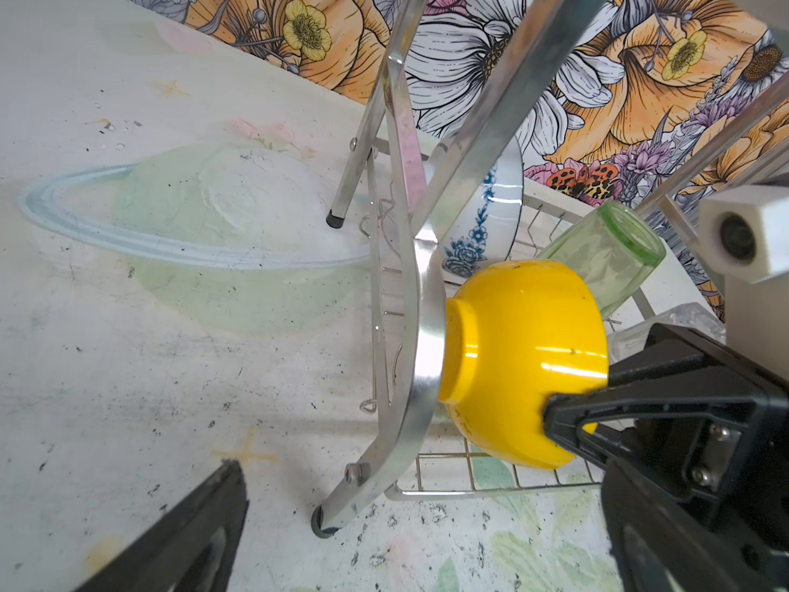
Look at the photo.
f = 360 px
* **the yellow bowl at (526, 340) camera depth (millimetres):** 167
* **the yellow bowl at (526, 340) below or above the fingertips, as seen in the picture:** above
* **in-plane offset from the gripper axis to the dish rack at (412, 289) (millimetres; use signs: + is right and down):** -4, -24
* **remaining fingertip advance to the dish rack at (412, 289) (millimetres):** 56
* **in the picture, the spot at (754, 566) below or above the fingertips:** below
